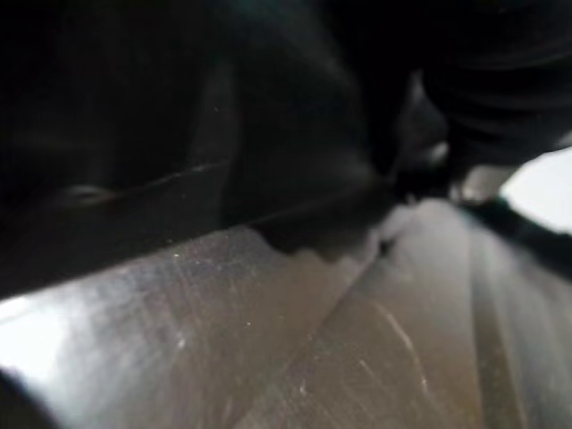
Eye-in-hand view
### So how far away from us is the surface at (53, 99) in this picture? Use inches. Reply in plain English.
Close to 2.5 in.

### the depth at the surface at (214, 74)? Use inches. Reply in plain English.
3.5 in.

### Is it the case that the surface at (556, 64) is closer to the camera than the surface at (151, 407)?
No

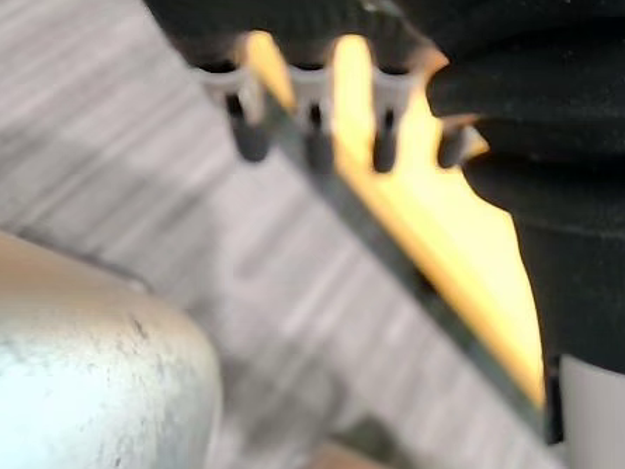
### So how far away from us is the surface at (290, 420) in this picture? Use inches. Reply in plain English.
Close to 23.2 in.

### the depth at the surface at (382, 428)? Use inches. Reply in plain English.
25.9 in.

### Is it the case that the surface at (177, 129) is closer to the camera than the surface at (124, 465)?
No

